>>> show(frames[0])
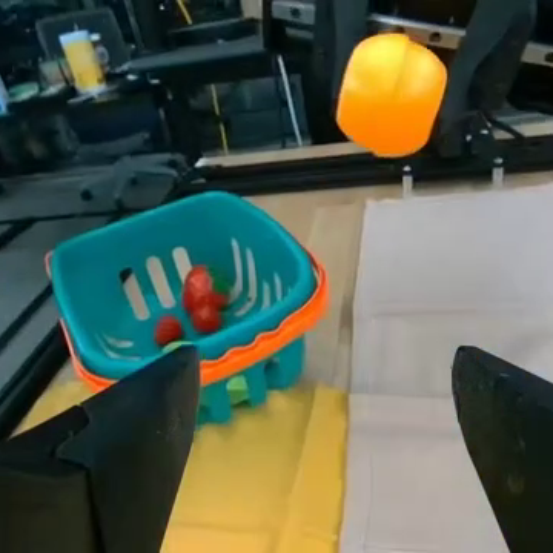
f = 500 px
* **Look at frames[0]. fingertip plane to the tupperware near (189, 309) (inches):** 12.3
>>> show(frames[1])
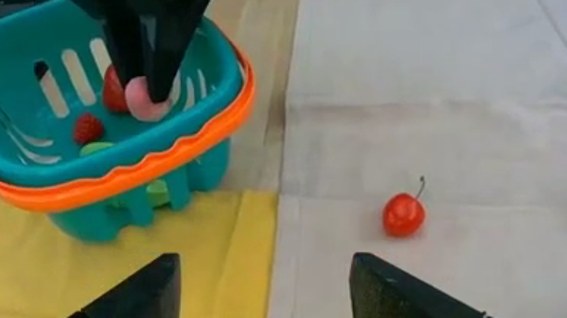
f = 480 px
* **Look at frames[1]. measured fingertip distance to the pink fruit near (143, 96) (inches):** 9.1
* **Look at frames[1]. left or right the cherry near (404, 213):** right
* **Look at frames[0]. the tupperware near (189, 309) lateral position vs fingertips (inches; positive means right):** -3.8
